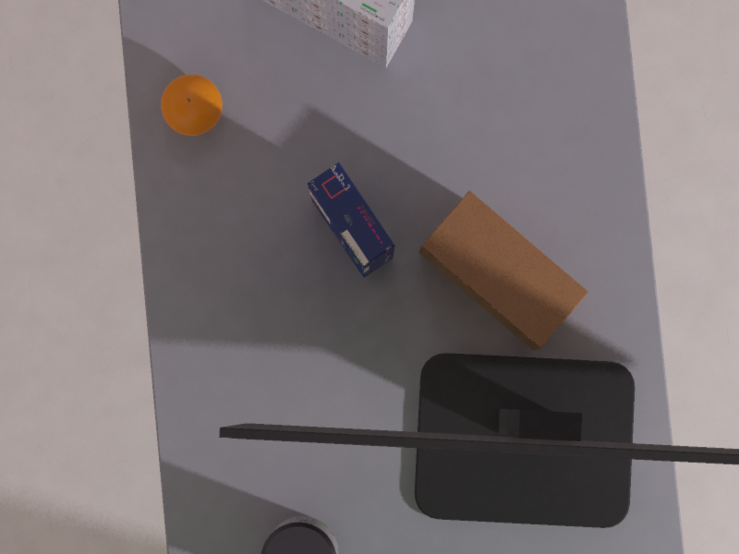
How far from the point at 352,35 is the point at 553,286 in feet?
1.053

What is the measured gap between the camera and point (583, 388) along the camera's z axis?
1997mm

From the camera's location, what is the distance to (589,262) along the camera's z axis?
79.35 inches

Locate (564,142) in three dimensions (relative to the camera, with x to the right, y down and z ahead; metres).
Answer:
(0.203, -0.139, 2.023)

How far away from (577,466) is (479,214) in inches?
11.12

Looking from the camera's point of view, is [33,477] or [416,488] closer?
[416,488]

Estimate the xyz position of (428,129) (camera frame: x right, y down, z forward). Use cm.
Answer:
(6.1, -15.3, 202.4)

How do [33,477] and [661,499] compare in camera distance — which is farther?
[33,477]

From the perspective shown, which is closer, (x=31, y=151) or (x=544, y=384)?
(x=544, y=384)

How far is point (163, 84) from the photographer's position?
2.027m

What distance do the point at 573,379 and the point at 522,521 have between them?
0.154 metres

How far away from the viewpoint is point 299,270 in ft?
6.610

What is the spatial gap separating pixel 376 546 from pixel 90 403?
40.51 inches

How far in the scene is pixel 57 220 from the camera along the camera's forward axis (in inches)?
116.04

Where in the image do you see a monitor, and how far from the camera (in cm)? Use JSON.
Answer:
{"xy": [515, 478], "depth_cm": 199.1}

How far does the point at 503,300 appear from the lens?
1925mm

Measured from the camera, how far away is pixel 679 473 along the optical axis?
2.923 m

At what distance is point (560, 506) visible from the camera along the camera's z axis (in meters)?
1.989
